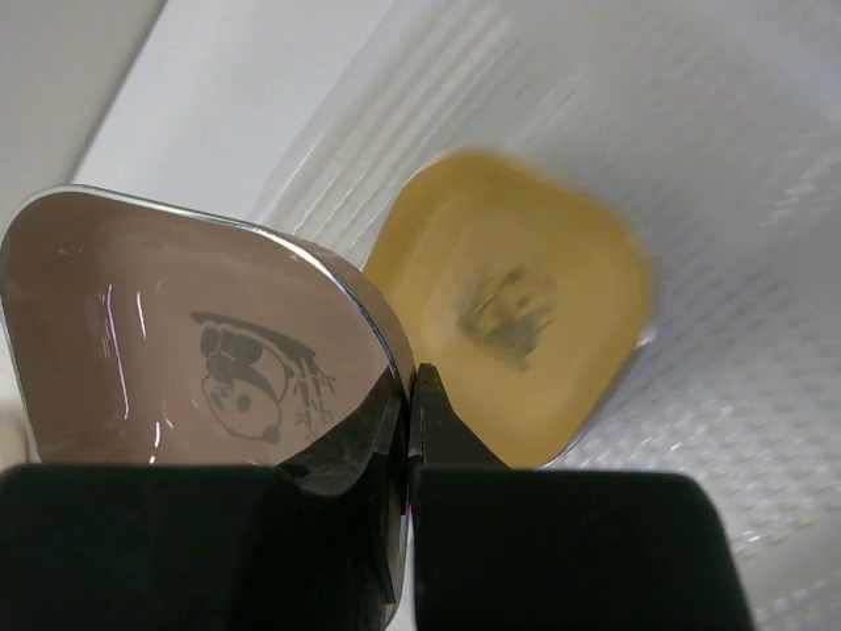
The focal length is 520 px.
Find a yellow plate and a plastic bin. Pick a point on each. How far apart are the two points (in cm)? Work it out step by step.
Yellow plate: at (515, 281), depth: about 28.4 cm
Plastic bin: at (690, 112), depth: about 27.2 cm
Offset in the image plane: about 12.8 cm
Depth offset = 28.4 - 27.2 = 1.2 cm
Distance = sqrt(offset in the image plane^2 + depth offset^2) = sqrt(12.8^2 + 1.2^2) = 12.9 cm
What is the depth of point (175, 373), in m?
0.196
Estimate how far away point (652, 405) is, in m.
0.282
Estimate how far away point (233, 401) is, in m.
0.190
